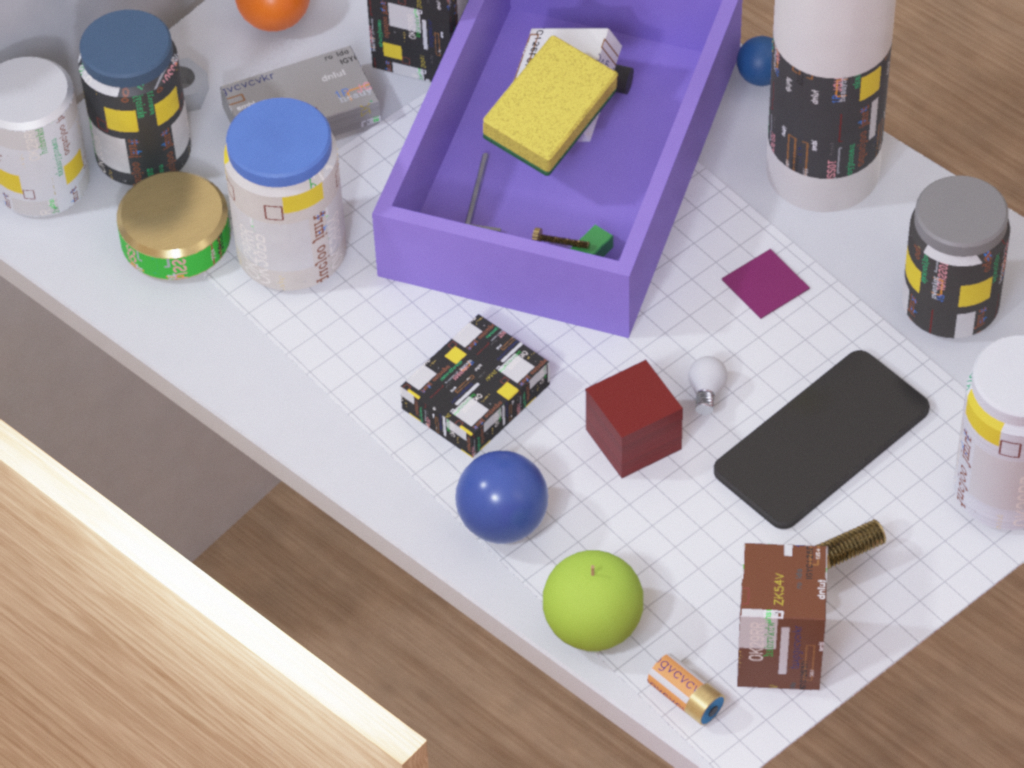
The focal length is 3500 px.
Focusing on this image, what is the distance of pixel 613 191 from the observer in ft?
8.870

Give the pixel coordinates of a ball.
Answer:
[501,497]

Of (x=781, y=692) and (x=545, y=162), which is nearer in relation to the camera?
(x=781, y=692)

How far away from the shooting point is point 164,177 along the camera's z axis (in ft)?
8.796

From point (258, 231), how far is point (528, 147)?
0.704 feet

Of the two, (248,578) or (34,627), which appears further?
(248,578)

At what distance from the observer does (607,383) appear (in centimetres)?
253.4

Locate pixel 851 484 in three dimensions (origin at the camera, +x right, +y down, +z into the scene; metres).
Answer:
(0.246, 0.073, 2.538)

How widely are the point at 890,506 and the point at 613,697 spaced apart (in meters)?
0.256

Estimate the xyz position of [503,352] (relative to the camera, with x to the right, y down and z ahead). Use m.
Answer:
(-0.006, -0.023, 2.580)

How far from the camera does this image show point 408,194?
264.8cm

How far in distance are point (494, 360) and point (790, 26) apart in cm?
32.6

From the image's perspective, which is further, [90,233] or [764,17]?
[764,17]

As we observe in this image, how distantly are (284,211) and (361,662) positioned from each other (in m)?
0.836

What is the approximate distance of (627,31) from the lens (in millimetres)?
2796

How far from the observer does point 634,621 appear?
2.428m

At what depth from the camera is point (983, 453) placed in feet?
8.025

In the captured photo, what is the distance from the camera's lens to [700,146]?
2719mm
